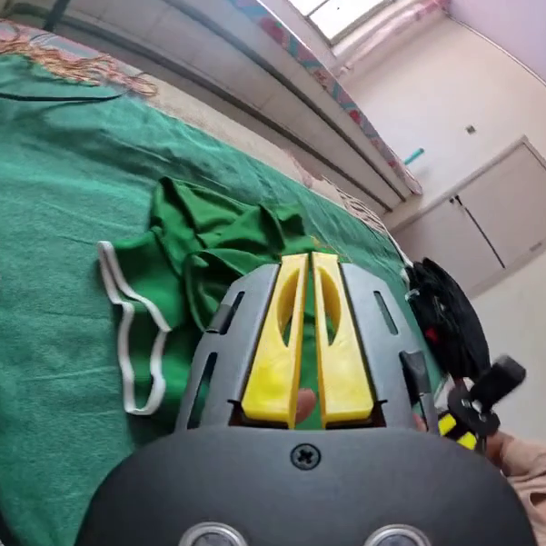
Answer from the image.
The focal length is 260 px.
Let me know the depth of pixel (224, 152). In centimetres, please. Looks like 75.4 cm.
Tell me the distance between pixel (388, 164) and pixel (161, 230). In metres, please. 3.021 m
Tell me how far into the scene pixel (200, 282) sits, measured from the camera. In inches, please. Looks like 17.4 in.
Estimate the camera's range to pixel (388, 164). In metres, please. The depth is 2.707 m.
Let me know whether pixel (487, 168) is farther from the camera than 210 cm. Yes
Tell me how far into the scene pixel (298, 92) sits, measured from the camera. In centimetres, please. The depth is 159.8 cm.
